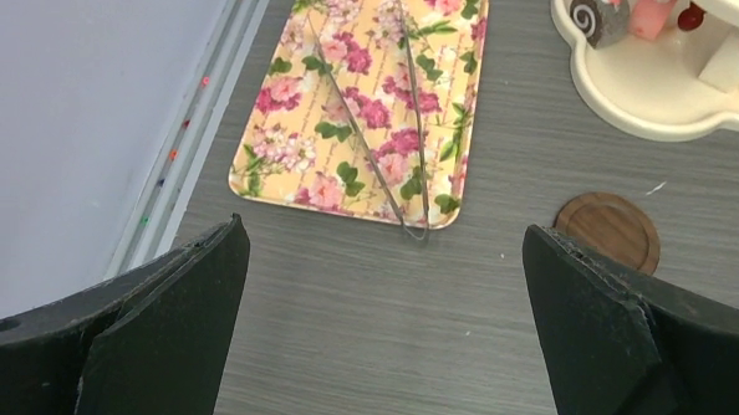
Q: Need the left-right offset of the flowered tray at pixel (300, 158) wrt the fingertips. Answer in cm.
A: left: 8.9 cm
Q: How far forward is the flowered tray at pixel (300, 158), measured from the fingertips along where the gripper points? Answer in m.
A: about 0.232 m
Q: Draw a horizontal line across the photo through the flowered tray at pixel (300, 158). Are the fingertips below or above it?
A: below
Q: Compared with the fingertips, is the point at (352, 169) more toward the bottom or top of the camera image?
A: top
